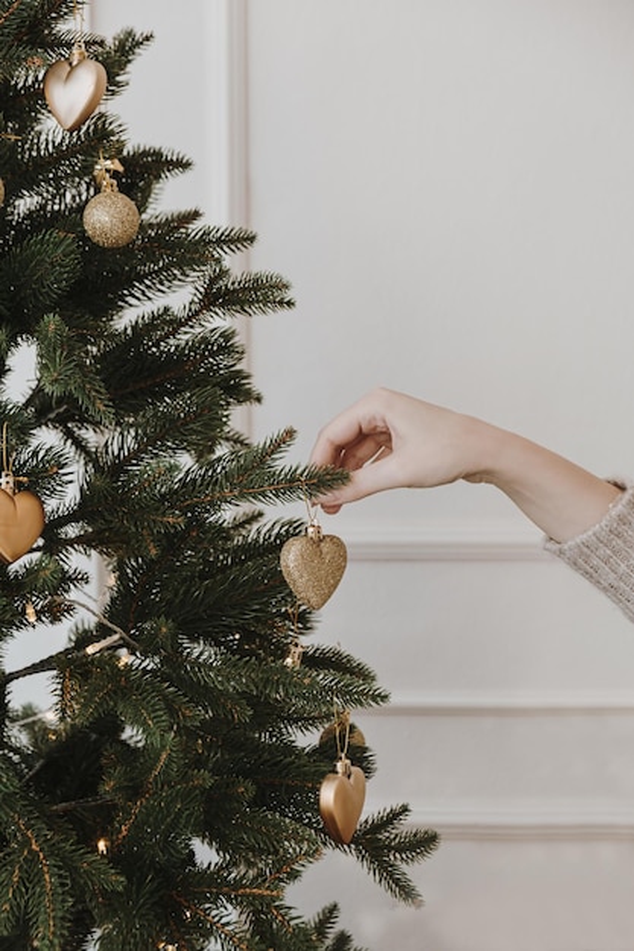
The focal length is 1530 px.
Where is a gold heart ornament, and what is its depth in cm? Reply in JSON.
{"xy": [313, 565], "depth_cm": 112.9}
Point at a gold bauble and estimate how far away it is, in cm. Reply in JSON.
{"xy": [111, 219], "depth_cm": 111.6}
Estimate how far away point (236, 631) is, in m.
1.194
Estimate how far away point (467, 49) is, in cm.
168.1
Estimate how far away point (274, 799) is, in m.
1.205
